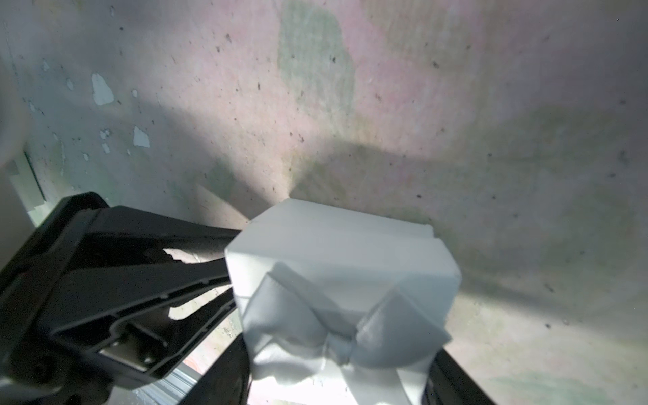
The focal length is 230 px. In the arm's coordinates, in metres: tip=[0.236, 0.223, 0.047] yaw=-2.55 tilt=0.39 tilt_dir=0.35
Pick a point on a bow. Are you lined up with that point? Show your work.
Bow: at (282, 331)
Where the gripper would land: (352, 283)
Error right in the picture ~ -0.007 m
Error up in the picture ~ 0.024 m (measured in the arm's xy plane; from this camera angle, the point appears below the landing spot)
Picture right, in the arm's axes = (cos(yaw), sin(yaw)) = (cos(-2.55), sin(-2.55)) = (-0.830, -0.558)
Picture up, in the arm's axes = (-sin(yaw), cos(yaw)) = (0.558, -0.830)
Move = error right * picture right + error up * picture up = -0.007 * (-0.830, -0.558) + 0.024 * (0.558, -0.830) = (0.019, -0.016) m
Goal = tip + move = (0.236, 0.223) + (0.019, -0.016) = (0.255, 0.207) m
Distance to move = sqrt(0.019**2 + (-0.016)**2) = 0.025 m
Lined up (within 0.02 m)? 0.025 >= 0.02, so no
